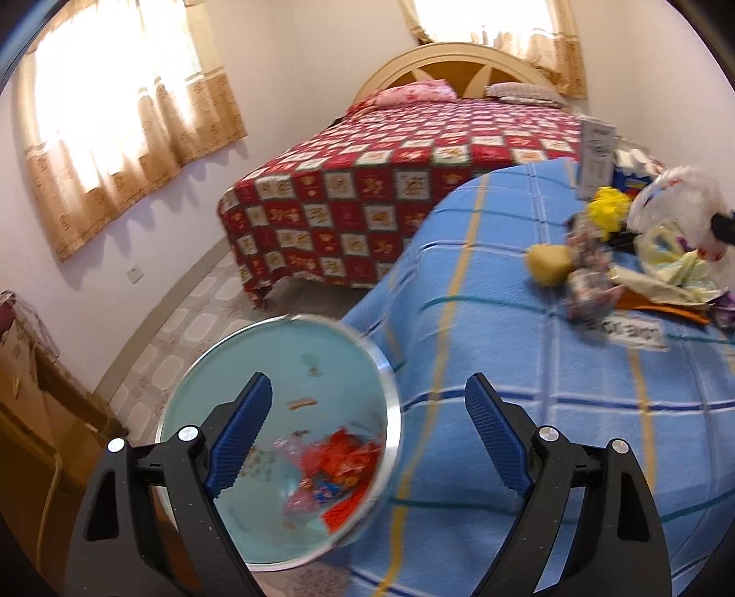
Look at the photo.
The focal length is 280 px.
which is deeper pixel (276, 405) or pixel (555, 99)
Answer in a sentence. Pixel (555, 99) is further.
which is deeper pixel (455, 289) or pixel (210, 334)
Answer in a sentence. Pixel (210, 334) is further.
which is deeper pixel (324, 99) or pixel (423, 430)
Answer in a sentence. Pixel (324, 99) is further.
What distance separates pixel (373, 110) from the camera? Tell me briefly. 1.77 meters or so.
